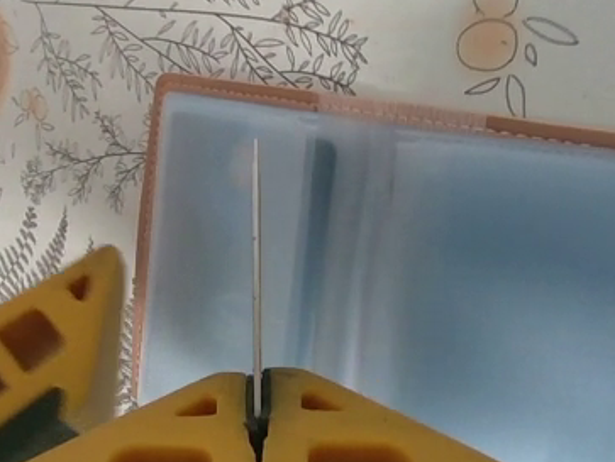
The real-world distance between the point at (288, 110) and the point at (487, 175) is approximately 5 centimetres.
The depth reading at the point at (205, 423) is 8 centimetres.
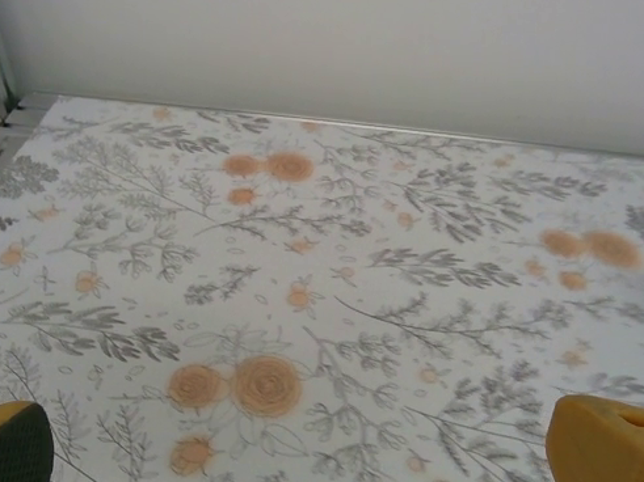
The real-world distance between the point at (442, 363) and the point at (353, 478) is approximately 9 centimetres.
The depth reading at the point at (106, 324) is 31 centimetres.
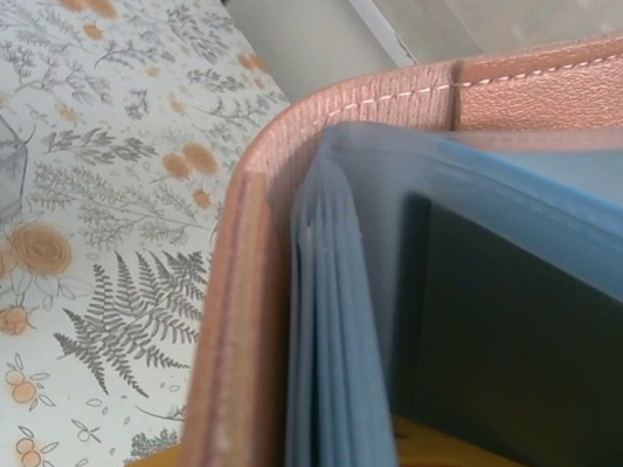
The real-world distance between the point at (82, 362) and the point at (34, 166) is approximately 15 centimetres.
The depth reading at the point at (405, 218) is 9 centimetres.
